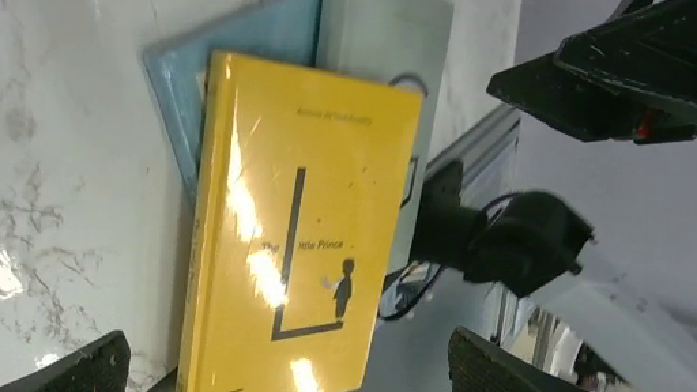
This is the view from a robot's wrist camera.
distance, fingertips to the blue book seen at [278, 30]: 8.3 in
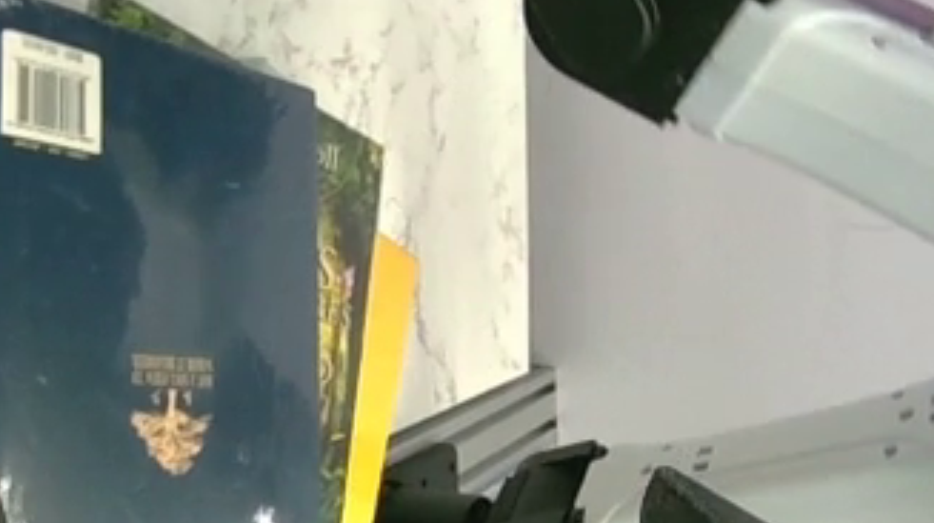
distance, fingertips to the blue book seen at [118, 370]: 8.2 in
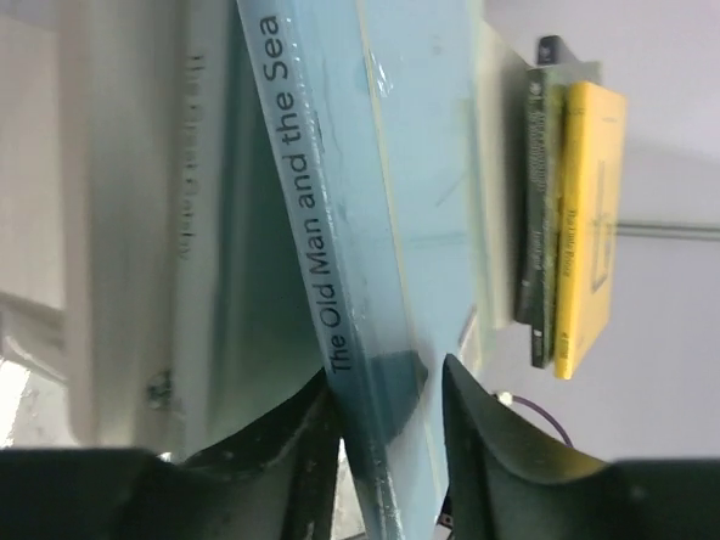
distance, fingertips to the teal-blue book seen at [366, 84]: 3.1 in
